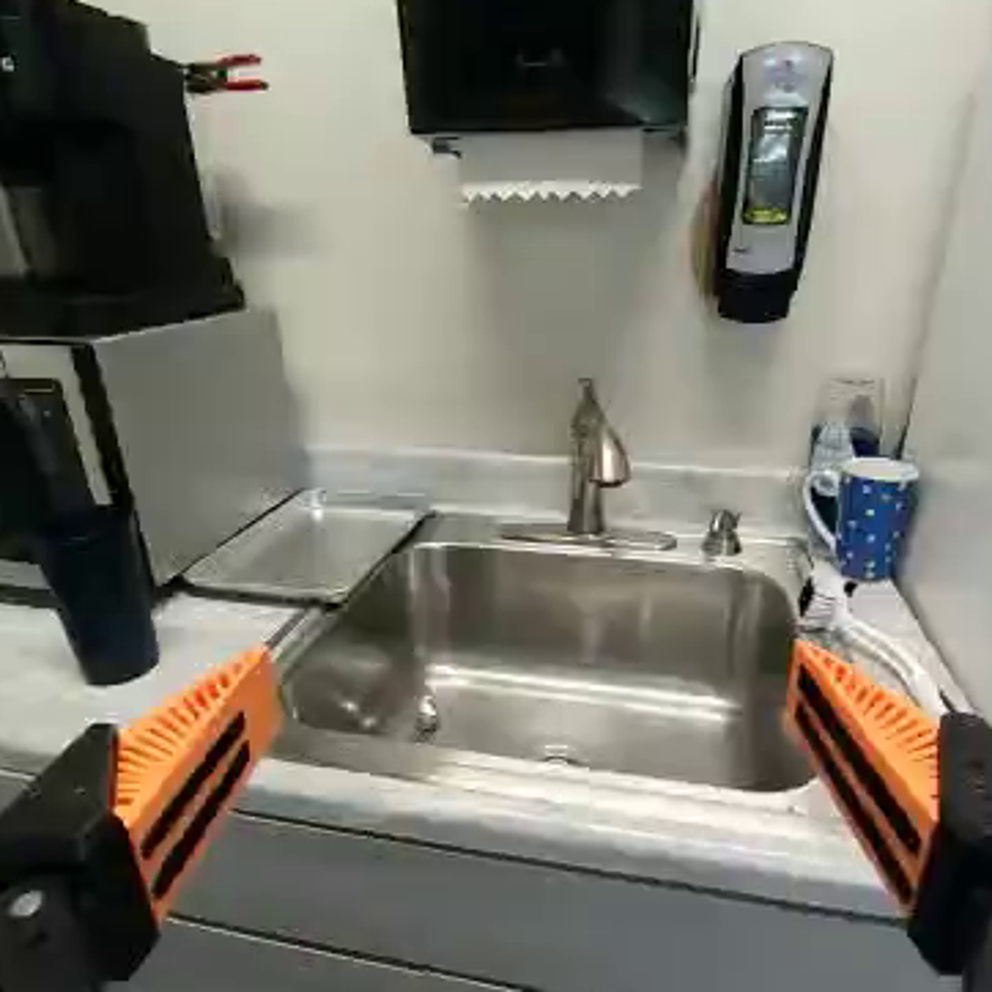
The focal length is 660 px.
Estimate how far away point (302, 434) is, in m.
1.13
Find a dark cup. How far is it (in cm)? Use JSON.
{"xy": [102, 598], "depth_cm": 63.1}
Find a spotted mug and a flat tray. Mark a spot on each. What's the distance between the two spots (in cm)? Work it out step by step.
Spotted mug: at (875, 522), depth ≈ 80.2 cm
Flat tray: at (300, 552), depth ≈ 93.6 cm
Offset across the image ≈ 75.2 cm
Depth offset = 93.6 - 80.2 = 13.4 cm
Distance = √(offset across the image² + depth offset²) = √(75.2² + 13.4²) = 76.4 cm
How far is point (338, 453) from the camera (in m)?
1.10
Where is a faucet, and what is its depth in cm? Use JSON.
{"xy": [598, 469], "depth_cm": 89.9}
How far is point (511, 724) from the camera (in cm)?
90.9
